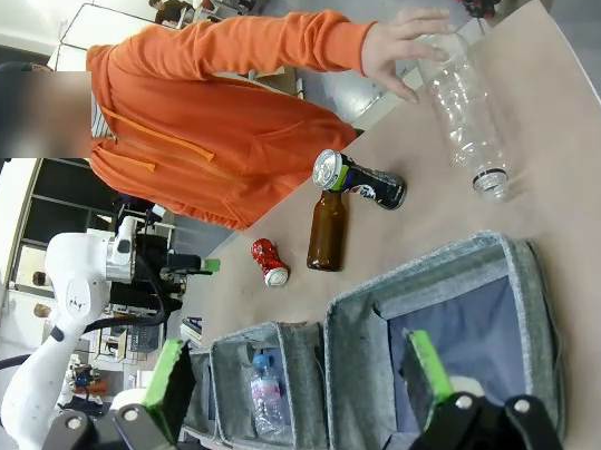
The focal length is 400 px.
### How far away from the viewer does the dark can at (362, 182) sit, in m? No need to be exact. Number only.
0.55

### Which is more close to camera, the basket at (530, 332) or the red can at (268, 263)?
basket

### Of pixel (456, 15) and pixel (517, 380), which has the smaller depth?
pixel (517, 380)

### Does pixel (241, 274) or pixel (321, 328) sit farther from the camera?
pixel (241, 274)

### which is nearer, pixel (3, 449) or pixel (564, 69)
pixel (564, 69)

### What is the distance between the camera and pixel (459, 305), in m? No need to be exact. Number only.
0.44

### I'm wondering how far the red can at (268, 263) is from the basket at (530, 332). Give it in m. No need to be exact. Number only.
0.61

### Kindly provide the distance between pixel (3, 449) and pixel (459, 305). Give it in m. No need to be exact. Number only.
6.56

